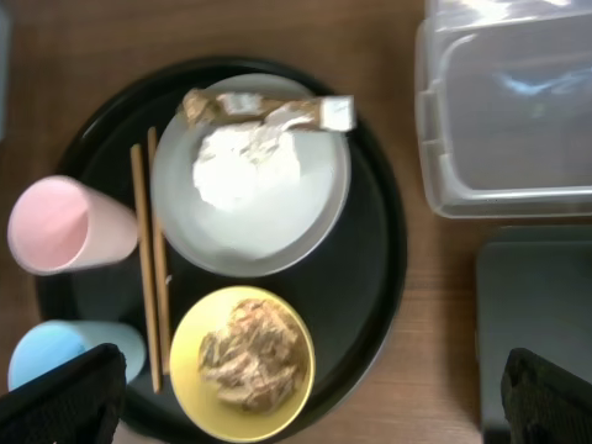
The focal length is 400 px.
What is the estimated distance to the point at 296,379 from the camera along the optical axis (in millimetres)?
331

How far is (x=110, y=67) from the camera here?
44.5cm

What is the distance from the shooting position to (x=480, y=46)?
354 mm

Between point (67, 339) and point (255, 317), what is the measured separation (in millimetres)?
152

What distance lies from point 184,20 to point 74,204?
22.7 centimetres

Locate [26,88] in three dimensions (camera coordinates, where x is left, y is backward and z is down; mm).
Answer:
(308, -466, -153)

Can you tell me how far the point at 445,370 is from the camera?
330 millimetres

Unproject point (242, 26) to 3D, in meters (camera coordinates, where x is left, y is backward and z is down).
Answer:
(0.055, -0.414, -0.202)

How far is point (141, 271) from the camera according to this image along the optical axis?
1.314 ft

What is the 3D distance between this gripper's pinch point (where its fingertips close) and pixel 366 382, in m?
0.28

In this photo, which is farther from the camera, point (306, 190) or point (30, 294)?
point (30, 294)

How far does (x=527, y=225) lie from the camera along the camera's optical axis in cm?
32.7

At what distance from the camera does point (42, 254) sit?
34.2 centimetres

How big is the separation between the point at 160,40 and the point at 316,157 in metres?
0.22

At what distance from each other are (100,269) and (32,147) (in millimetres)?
168

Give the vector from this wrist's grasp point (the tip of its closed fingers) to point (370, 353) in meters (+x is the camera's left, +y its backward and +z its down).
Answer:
(-0.060, -0.242, 0.077)

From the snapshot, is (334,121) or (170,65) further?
(170,65)

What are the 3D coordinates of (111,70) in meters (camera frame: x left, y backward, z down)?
(0.201, -0.443, -0.166)

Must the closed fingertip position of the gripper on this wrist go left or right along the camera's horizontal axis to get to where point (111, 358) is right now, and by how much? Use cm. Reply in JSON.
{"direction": "left", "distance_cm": 4.5}

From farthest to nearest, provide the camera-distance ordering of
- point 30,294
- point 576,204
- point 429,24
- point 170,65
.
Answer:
point 30,294 → point 170,65 → point 429,24 → point 576,204

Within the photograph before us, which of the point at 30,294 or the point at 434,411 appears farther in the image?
the point at 30,294

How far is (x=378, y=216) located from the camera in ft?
1.16

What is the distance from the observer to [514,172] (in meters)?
0.33

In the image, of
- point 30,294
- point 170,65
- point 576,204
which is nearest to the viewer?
point 576,204

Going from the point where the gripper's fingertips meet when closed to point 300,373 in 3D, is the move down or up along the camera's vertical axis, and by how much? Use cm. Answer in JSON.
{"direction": "down", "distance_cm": 9.0}

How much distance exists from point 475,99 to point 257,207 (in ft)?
0.72

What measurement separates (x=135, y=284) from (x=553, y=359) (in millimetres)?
378
